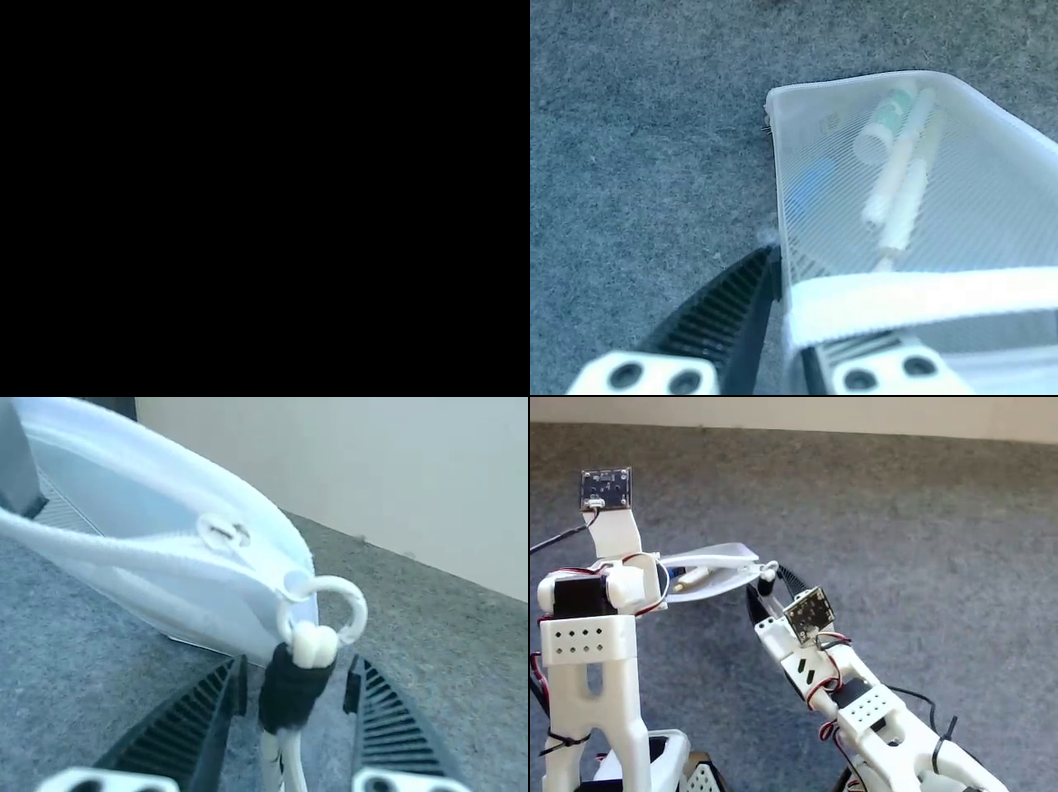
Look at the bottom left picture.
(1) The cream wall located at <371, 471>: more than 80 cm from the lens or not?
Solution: No.
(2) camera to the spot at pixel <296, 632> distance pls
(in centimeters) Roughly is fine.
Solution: 11 cm.
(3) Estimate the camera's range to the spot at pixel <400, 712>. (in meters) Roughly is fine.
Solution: 0.10 m.
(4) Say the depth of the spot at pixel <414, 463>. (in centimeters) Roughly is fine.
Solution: 39 cm.
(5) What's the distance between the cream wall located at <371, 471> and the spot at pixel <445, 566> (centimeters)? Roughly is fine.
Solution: 13 cm.
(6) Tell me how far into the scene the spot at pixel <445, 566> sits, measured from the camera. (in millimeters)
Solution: 411 mm.
